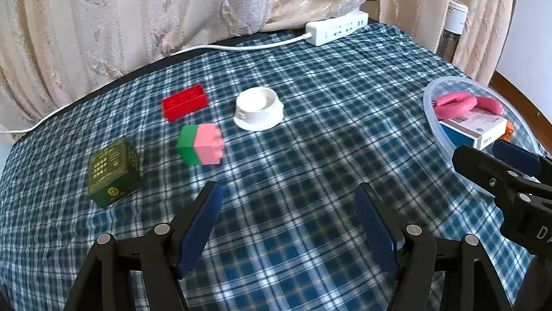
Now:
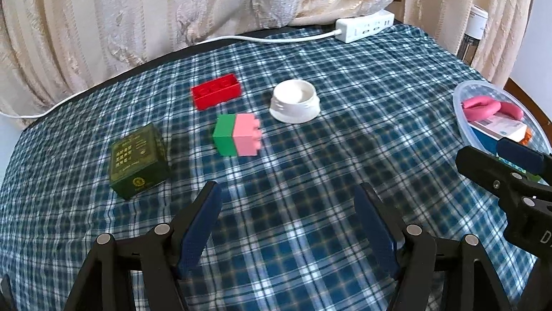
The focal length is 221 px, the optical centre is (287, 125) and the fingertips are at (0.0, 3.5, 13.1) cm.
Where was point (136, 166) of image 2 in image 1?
[110, 177]
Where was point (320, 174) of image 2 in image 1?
[278, 180]
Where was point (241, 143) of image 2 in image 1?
[203, 153]
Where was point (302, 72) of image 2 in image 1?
[269, 78]
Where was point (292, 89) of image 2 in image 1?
[256, 97]
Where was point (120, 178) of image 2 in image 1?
[96, 189]
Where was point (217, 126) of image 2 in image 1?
[181, 137]
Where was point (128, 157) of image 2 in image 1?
[103, 168]
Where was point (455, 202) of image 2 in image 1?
[424, 205]
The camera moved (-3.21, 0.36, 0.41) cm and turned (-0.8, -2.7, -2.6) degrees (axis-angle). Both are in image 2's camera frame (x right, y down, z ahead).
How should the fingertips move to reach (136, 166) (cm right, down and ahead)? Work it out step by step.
In image 1: (110, 177)
Lens distortion: too large to triangulate
Depth ≈ 17.6 cm
Right of the camera ≈ -14.6 cm
Down from the camera ≈ 3.9 cm
From the fingertips = (right, down, depth) − fingertips = (-14.6, 3.9, 17.6) − (0.0, 3.5, 13.1) = (-14.6, 0.4, 4.5) cm
If I closed now, would that point be between the fingertips? no
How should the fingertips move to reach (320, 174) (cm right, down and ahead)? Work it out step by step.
In image 1: (278, 180)
Lens distortion: small
Corrected for the turn = (278, 180) rotated by (0.8, 2.7, 2.6) degrees = (286, 176)
Disparity in x = 286 − 320 = -34 px
Pixels from centre = 286 − 287 = -1 px
Depth = (focal length × move right − pixels from centre × move ahead) / disparity = (221 × (-3.21) − (-1) × 0.41) / (-34) = (-709.41 − (-0.41)) / (-34) = -709 / (-34) = 20.9 cm
Right of the camera = (x − centre x) × depth / focal length = (320 − 287) × 20.9 / 221 = 3.1 cm
Down from the camera = (y − centre y) × depth / focal length = (174 − 125) × 20.9 / 221 = 4.6 cm
From the fingertips = (right, down, depth) − fingertips = (3.1, 4.6, 20.9) − (0.0, 3.5, 13.1) = (3.1, 1.1, 7.8) cm
If I closed now, would that point be between the fingertips? no
